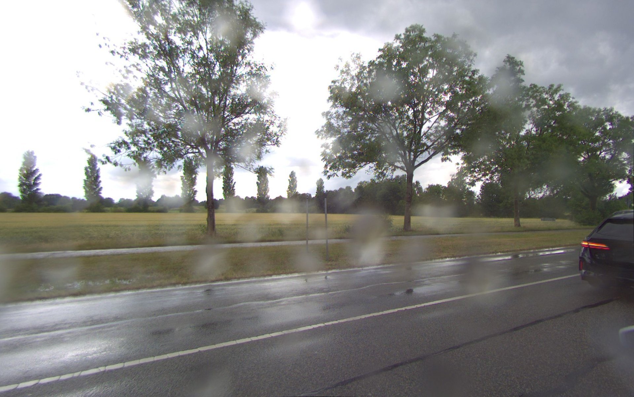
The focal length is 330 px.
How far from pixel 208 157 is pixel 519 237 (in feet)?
55.2

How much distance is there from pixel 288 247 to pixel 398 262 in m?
4.37

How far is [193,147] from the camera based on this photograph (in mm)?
16715

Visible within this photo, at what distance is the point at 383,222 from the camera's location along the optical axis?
22980 millimetres

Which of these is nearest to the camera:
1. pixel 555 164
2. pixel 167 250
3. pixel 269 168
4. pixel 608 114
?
pixel 167 250

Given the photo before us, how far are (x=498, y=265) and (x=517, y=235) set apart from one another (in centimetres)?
1224

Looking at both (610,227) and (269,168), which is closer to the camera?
(610,227)

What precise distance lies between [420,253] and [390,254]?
1.08 m

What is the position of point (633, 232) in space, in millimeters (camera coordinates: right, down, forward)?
(4526, 435, 4687)

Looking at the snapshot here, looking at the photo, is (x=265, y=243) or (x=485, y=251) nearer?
(x=485, y=251)

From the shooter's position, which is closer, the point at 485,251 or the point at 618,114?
the point at 485,251

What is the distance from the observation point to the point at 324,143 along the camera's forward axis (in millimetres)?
18716

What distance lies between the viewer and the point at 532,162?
81.3ft

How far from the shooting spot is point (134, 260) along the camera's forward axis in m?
9.40

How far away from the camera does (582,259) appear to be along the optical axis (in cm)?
513

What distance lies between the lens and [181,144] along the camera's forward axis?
15934mm

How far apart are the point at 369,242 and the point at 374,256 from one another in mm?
4292

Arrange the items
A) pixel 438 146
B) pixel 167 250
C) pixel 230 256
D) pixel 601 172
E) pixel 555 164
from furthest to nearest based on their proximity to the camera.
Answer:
pixel 601 172 → pixel 555 164 → pixel 438 146 → pixel 167 250 → pixel 230 256

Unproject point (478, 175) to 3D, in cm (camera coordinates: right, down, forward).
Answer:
(1445, -222, 2946)

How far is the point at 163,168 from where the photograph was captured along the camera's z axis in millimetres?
15699

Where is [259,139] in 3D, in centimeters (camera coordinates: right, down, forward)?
(-316, -308, 1711)

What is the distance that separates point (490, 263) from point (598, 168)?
1292 inches

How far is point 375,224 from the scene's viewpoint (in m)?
22.5
